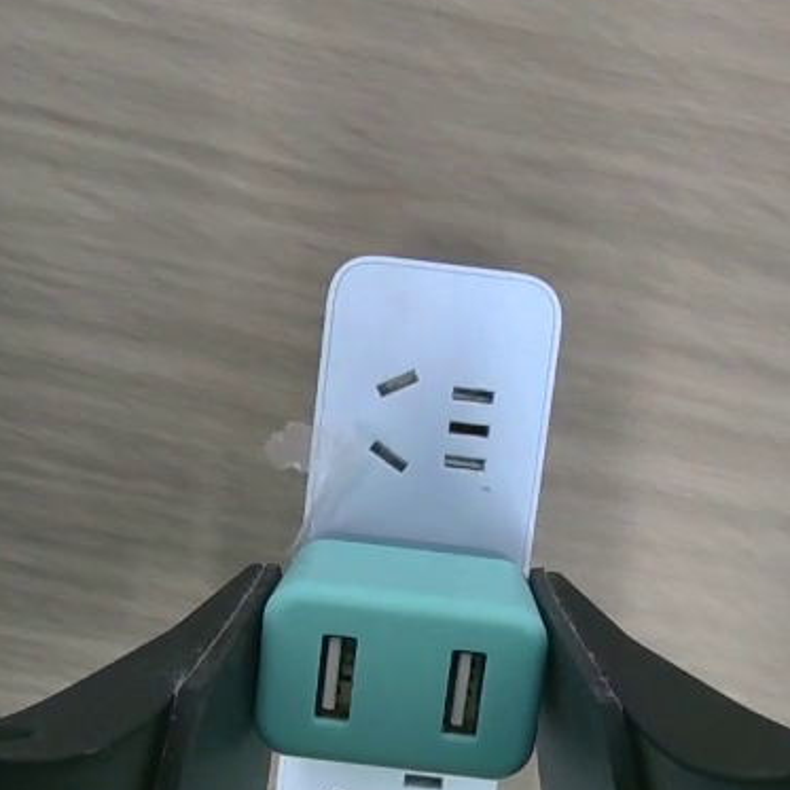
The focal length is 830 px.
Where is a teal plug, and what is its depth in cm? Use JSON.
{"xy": [403, 653], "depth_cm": 11.4}
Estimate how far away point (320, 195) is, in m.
0.18
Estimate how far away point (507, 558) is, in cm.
15.5
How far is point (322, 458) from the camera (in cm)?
15.5
